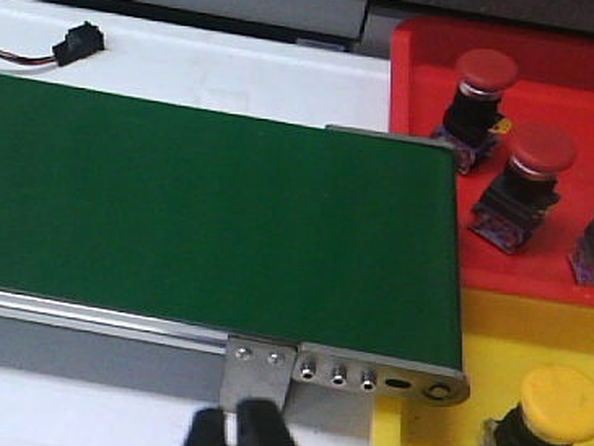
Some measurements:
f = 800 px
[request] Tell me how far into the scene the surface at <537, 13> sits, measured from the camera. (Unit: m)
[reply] Roughly 0.587 m from the viewpoint.
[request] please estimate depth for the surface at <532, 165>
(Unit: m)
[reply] About 0.467 m.
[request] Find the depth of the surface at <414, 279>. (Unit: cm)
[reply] That's 40.6 cm.
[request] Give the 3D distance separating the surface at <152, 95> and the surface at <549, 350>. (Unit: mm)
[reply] About 316 mm.
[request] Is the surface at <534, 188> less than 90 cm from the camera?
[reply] yes
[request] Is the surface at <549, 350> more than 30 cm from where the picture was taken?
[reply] yes
